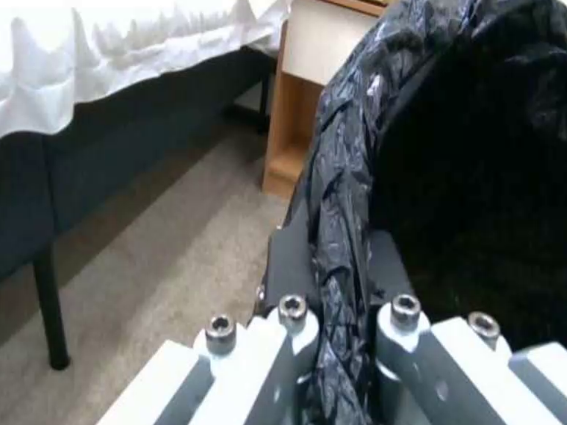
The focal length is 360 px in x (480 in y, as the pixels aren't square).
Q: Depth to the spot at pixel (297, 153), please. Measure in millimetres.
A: Approximately 1151 mm.
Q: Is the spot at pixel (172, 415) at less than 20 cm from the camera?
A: Yes.
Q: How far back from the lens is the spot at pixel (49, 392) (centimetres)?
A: Depth: 53.0 cm.
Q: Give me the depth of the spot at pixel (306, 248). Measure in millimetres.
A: The spot at pixel (306, 248) sits about 116 mm away.
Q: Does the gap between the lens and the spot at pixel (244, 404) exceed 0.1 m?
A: No.
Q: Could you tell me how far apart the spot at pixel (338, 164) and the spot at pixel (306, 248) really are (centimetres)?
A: Somewhere around 2.3 cm.
